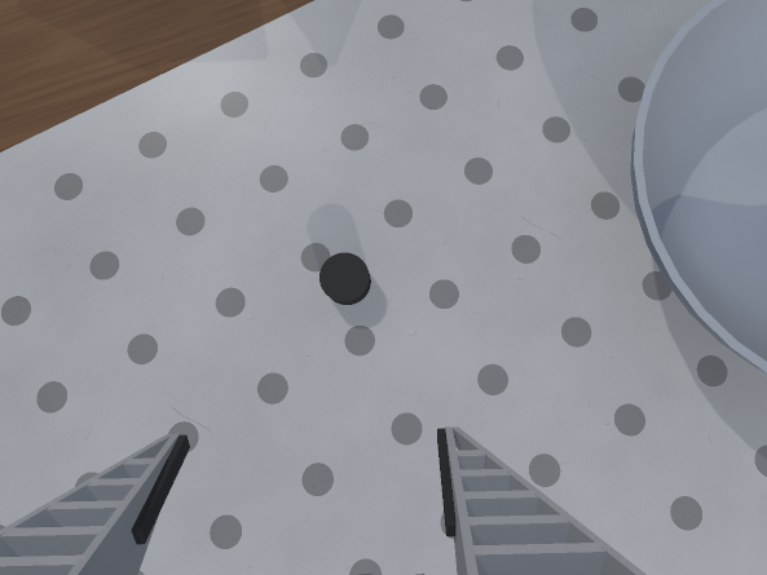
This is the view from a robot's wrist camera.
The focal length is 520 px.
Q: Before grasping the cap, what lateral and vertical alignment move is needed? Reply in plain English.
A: Needs 1 mm to the right and 2 mm up to point at the cap.
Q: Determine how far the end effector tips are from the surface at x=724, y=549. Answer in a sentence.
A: It measures 170 mm.
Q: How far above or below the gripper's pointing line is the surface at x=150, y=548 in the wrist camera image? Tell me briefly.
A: Estimate: 86 mm down.
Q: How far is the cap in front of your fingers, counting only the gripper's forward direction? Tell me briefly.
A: Approximately 81 mm.
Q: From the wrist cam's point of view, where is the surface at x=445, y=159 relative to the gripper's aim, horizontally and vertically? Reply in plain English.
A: Needs 42 mm to the right and 38 mm up to point at the surface at x=445, y=159.
